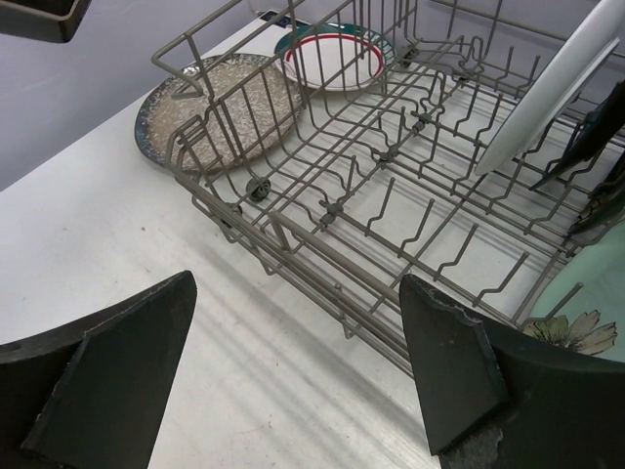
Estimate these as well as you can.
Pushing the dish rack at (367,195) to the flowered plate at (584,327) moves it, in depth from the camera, closer
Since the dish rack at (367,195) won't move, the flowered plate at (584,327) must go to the left in the image to meet it.
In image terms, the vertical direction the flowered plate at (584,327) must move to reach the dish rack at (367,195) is up.
